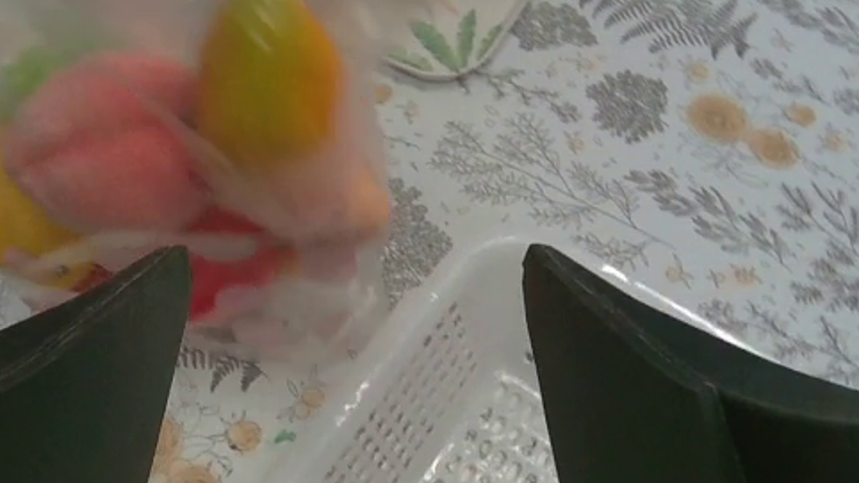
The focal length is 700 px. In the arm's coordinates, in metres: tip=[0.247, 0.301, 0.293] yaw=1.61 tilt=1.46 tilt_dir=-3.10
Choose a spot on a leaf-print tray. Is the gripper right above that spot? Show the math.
Leaf-print tray: pixel (444, 43)
Spot straight below the gripper: (394, 472)
Error right in the picture ≈ 0.045 m
Error up in the picture ≈ 0.307 m
Picture right, in the arm's axes = (cos(yaw), sin(yaw)) = (cos(1.61), sin(1.61)) = (-0.039, 0.999)
Picture up, in the arm's axes = (-sin(yaw), cos(yaw)) = (-0.999, -0.039)
Move = error right × picture right + error up × picture up = 0.045 × (-0.039, 0.999) + 0.307 × (-0.999, -0.039) = (-0.308, 0.033) m
New position = tip + move = (0.247, 0.301) + (-0.308, 0.033) = (-0.061, 0.334) m
Distance to move = √((-0.308)² + 0.033²) = 0.310 m
Lined up (within 0.02 m)? 0.310 ≥ 0.02, so no
